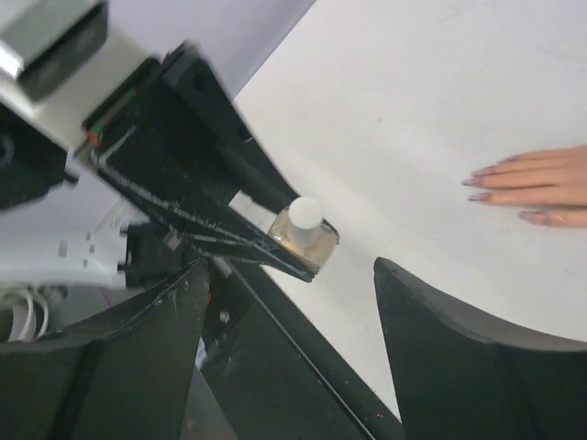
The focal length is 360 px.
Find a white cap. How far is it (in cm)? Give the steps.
Pixel: (304, 214)
Endpoints: (288, 222), (321, 222)
Size in the image = 321 - 288 = 33 px
True size ≈ 1.5 cm
Distance = focal length * true size / size in the image = 360 * 1.5 / 33 = 16.4 cm
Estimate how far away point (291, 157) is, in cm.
56.6
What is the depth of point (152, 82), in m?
0.161
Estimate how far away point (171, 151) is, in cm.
18.4
